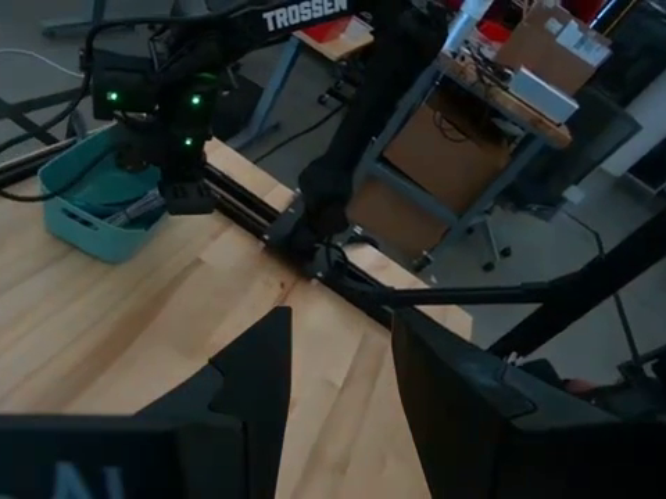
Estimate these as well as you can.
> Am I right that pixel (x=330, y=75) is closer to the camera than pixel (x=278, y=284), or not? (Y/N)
N.
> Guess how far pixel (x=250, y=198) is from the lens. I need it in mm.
About 797 millimetres.
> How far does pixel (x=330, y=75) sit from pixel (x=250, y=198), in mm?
About 3670 millimetres.
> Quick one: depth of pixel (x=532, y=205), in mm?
About 2938 millimetres.
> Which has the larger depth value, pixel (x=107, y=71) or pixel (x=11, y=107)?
Pixel (x=11, y=107).
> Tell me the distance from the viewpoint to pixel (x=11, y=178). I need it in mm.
About 578 millimetres.
